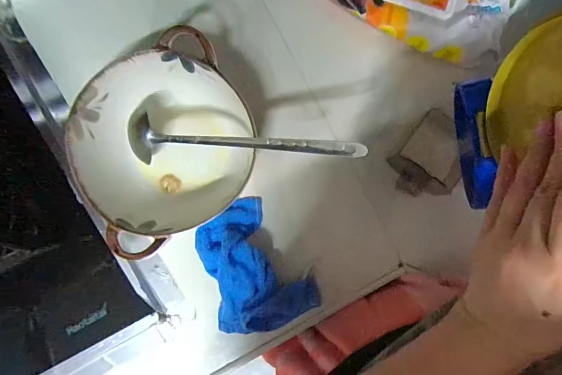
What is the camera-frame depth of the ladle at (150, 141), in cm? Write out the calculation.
Edge pixels: (132, 125), (363, 156)
Physical span parallel to the image plane: about 25.1 cm
Apparent span = sqrt((363 - 132)^2 + (156 - 125)^2) = 233 px
Focal length: about 350 px
Depth = focal length * physical span / apparent span = 350 * 25.1 / 233 = 37.7 cm
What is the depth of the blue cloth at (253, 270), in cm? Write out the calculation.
Edge pixels: (218, 215), (279, 328)
Physical span parallel to the image plane: about 16.3 cm
Apparent span = sqrt((279 - 218)^2 + (328 - 215)^2) = 128 px
Depth = focal length * physical span / apparent span = 350 * 16.3 / 128 = 44.6 cm
